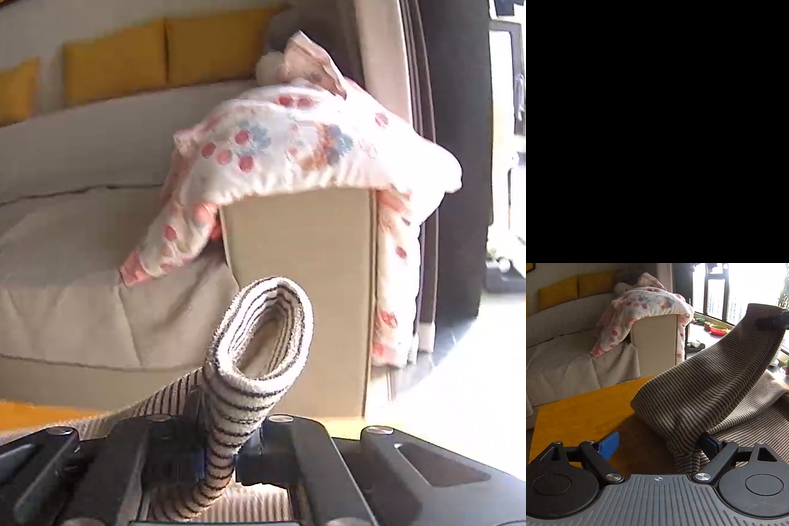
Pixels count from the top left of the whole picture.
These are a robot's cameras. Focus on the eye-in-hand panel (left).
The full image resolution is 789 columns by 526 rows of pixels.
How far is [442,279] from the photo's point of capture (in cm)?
122.3

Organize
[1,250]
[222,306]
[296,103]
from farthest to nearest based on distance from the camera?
[1,250], [222,306], [296,103]

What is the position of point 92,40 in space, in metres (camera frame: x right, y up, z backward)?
(-0.587, 0.808, -1.398)

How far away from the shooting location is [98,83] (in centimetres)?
139.3

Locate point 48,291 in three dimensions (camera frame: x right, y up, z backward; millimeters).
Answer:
(-412, -51, -806)

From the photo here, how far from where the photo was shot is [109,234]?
37.61 inches

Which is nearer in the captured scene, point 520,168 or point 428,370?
point 428,370

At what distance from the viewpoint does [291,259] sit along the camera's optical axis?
707 mm

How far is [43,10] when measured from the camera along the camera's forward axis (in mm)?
1384

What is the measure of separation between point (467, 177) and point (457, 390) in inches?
21.73

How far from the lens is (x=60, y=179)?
1.43 metres

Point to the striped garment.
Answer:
(259, 343)

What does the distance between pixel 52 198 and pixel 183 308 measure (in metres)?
0.78

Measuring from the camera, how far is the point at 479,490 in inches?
2.38

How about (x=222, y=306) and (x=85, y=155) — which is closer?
(x=222, y=306)

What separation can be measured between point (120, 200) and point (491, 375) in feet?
3.67

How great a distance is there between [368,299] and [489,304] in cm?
92.0

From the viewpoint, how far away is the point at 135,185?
52.14 inches
